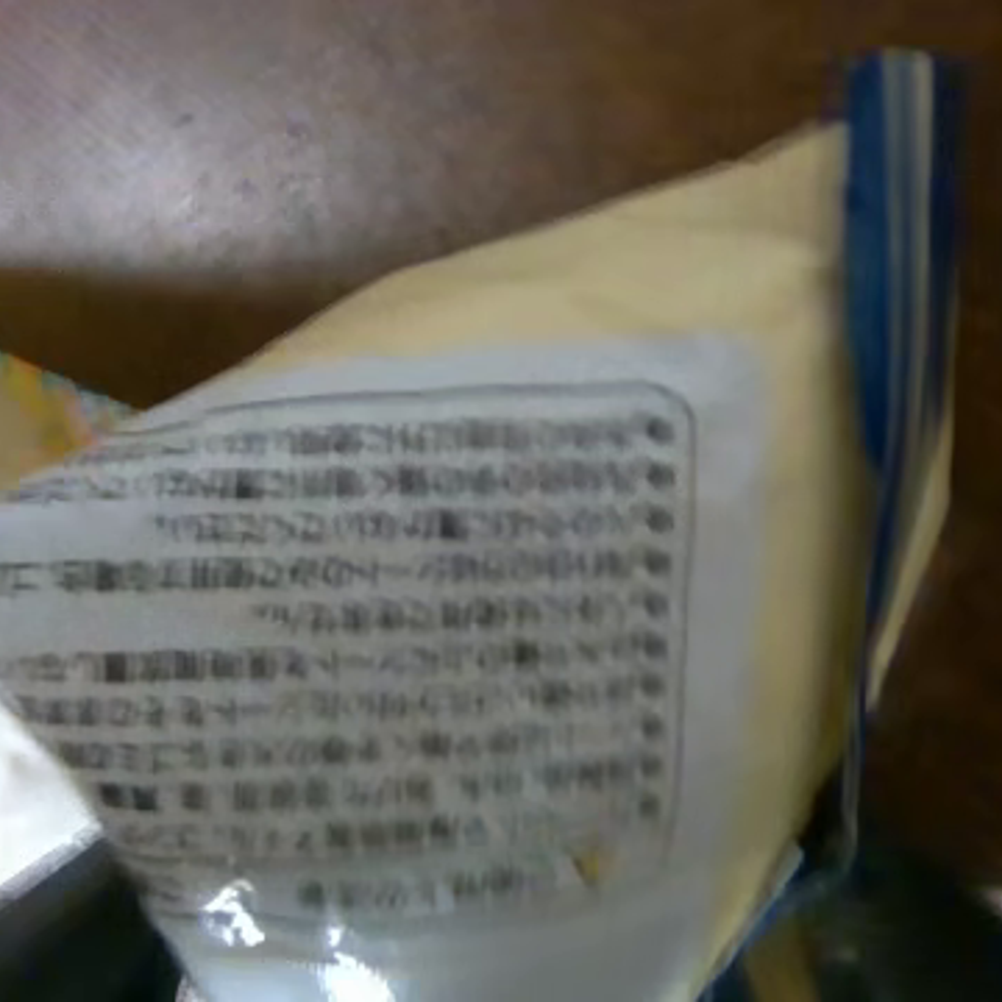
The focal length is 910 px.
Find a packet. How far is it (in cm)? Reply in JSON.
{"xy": [432, 622], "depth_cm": 6.5}
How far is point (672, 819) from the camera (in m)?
0.069
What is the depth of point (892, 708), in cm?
8.7
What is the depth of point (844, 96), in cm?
7.3
